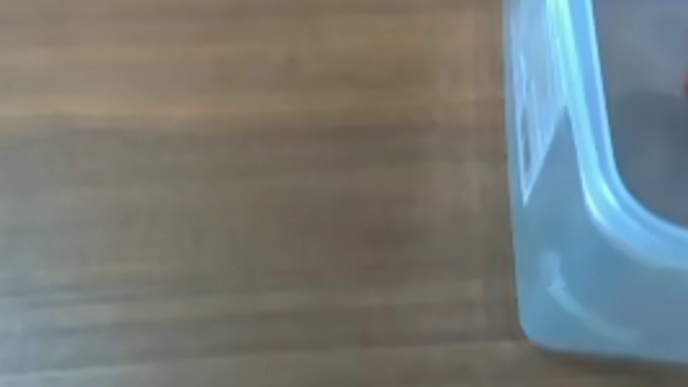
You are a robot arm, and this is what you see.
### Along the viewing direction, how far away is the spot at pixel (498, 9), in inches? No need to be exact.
about 13 in

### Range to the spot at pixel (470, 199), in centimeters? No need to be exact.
about 30 cm

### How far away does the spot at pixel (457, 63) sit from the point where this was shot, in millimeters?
about 324 mm

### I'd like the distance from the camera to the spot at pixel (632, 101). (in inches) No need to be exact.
about 13 in

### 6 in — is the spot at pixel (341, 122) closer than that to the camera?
nope

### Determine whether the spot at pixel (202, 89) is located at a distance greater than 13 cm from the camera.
yep

